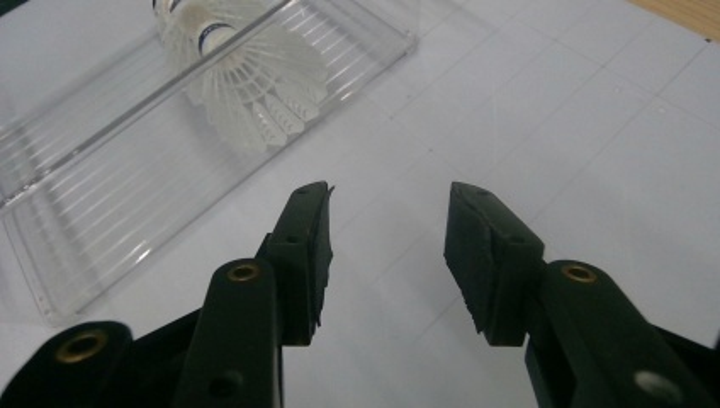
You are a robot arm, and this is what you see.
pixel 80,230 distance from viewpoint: 20.3 cm
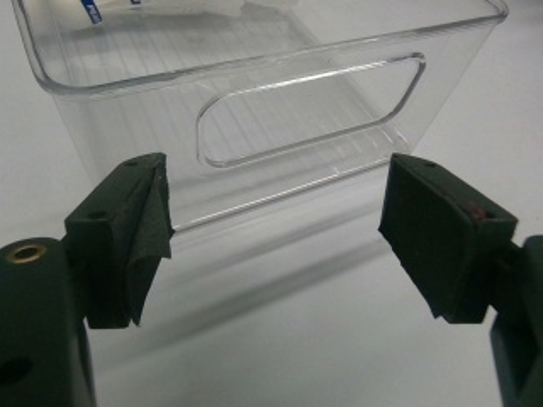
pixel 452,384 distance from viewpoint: 13.8 cm
